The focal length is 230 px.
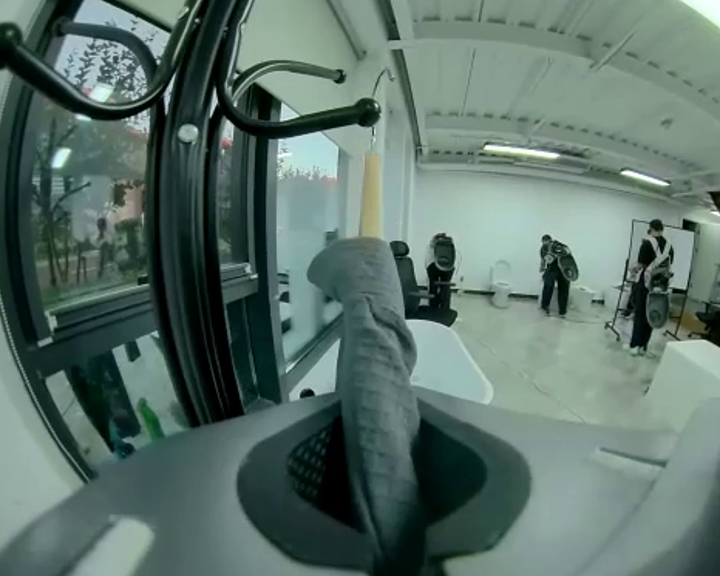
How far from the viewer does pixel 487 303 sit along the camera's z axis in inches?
150.11

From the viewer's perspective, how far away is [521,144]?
2513mm

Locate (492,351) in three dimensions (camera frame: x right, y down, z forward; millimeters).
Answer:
(1432, 711, 2269)

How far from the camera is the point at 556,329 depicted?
8.526 feet

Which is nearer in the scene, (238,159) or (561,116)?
(238,159)

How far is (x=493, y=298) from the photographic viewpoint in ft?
12.542

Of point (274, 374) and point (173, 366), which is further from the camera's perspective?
point (274, 374)

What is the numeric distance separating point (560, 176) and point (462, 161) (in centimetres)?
183.1

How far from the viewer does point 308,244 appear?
4.359 feet

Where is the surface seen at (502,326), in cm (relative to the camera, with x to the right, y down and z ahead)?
(197.2, 55.7, 286.4)

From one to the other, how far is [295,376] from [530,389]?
1.872m

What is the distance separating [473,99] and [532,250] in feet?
9.534

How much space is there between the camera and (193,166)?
12.1 centimetres

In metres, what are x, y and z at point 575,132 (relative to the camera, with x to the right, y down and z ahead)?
(2.883, -2.125, 1.993)

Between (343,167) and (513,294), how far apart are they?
403.2 cm

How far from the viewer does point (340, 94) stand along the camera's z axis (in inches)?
43.61

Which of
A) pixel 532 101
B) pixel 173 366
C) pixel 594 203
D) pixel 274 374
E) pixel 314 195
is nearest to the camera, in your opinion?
pixel 173 366

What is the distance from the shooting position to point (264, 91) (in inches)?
25.93

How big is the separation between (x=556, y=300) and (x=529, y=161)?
2468 millimetres

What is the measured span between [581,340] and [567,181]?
2.976m

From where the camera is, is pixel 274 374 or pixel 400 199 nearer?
pixel 274 374

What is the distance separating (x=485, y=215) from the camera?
3.738m

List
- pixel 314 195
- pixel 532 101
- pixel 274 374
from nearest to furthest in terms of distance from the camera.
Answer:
pixel 274 374
pixel 314 195
pixel 532 101
